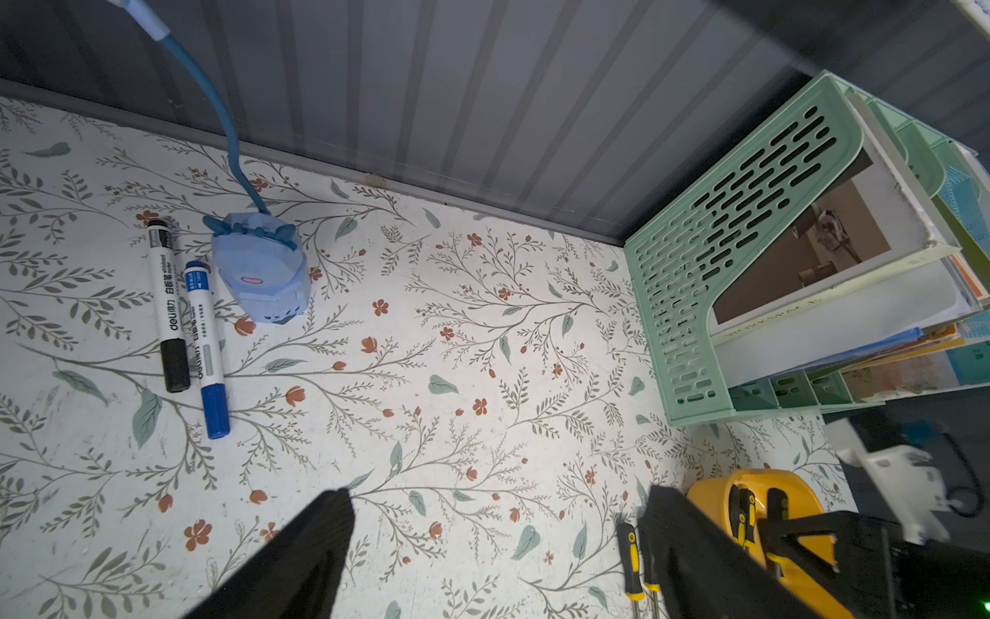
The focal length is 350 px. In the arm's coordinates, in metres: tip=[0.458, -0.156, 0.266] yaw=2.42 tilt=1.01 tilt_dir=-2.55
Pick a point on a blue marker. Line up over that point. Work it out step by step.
Blue marker: at (197, 280)
Going straight down, the gripper lands at: (388, 506)
Error right in the picture ≈ -0.178 m
Error up in the picture ≈ 0.157 m
Picture right, in the arm's axes = (cos(yaw), sin(yaw)) = (cos(2.42), sin(2.42)) = (-0.751, 0.661)
Picture up, in the arm's axes = (-sin(yaw), cos(yaw)) = (-0.661, -0.751)
Move = error right × picture right + error up × picture up = -0.178 × (-0.751, 0.661) + 0.157 × (-0.661, -0.751) = (0.030, -0.236) m
New position = tip + move = (0.458, -0.156) + (0.030, -0.236) = (0.488, -0.392) m
Distance to move = √(0.030² + (-0.236)²) = 0.238 m
Already lined up (within 0.02 m)? 0.238 ≥ 0.02, so no
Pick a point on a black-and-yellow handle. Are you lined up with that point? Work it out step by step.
Black-and-yellow handle: at (624, 532)
Going straight down, the gripper lands at: (388, 506)
Error right in the picture ≈ 0.239 m
Error up in the picture ≈ -0.023 m
Picture right, in the arm's axes = (cos(yaw), sin(yaw)) = (cos(2.42), sin(2.42)) = (-0.751, 0.661)
Picture up, in the arm's axes = (-sin(yaw), cos(yaw)) = (-0.661, -0.751)
Move = error right × picture right + error up × picture up = 0.239 × (-0.751, 0.661) + (-0.023) × (-0.661, -0.751) = (-0.164, 0.175) m
New position = tip + move = (0.458, -0.156) + (-0.164, 0.175) = (0.294, 0.019) m
Distance to move = √((-0.164)² + 0.175²) = 0.240 m
Lined up (within 0.02 m)? 0.240 ≥ 0.02, so no
